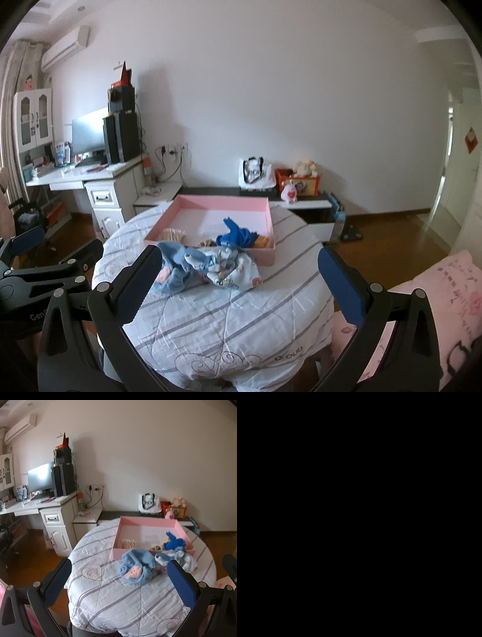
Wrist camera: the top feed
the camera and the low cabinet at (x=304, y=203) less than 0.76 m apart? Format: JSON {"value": false}
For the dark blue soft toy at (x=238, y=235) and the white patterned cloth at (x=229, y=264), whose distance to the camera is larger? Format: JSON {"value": "dark blue soft toy"}
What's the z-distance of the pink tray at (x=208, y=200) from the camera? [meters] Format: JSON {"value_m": 0.6}
